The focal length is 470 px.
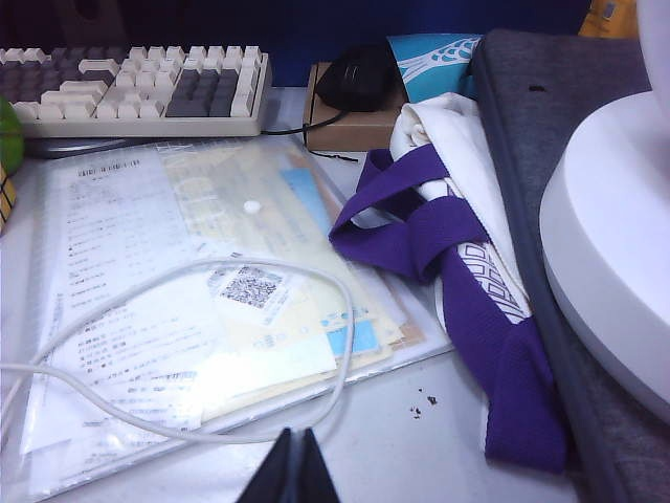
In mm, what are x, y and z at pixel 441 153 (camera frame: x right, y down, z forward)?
(65, -63, 309)

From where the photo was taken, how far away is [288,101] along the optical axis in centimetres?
55.1

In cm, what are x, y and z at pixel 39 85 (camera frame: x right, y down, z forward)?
(-28.7, -15.7, 45.5)

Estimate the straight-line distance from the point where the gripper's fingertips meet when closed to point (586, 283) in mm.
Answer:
143

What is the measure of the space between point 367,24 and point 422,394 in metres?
0.444

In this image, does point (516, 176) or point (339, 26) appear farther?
point (339, 26)

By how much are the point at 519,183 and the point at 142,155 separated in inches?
12.65

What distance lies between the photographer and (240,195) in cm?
37.1

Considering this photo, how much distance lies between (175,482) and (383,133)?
33.8 cm

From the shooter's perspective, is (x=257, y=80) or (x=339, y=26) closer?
(x=257, y=80)

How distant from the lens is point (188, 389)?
23.7 centimetres

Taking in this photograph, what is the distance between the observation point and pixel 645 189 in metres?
0.198

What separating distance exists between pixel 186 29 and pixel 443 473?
0.516 metres

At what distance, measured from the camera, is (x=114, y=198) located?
0.370 meters

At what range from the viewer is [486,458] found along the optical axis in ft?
0.719

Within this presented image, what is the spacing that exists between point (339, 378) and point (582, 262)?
0.413 feet

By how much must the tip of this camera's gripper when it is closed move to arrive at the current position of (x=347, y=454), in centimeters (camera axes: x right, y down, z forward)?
(1.2, 5.7, 12.4)

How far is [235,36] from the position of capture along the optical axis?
0.542 meters

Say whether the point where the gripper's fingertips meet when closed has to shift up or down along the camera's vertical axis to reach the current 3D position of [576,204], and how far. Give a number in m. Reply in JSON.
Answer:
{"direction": "up", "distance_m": 0.056}

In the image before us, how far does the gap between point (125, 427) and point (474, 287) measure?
183 mm

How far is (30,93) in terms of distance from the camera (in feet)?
1.453

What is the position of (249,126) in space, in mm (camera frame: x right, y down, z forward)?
(-83, -113, 435)

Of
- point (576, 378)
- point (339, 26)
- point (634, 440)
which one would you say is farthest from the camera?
point (339, 26)

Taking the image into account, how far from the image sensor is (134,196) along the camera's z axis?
37.0 centimetres

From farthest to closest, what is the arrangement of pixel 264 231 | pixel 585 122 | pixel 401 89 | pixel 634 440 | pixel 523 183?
pixel 401 89
pixel 264 231
pixel 523 183
pixel 585 122
pixel 634 440

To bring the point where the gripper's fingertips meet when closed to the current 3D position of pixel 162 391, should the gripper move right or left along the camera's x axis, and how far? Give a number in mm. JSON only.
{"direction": "left", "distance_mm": 79}
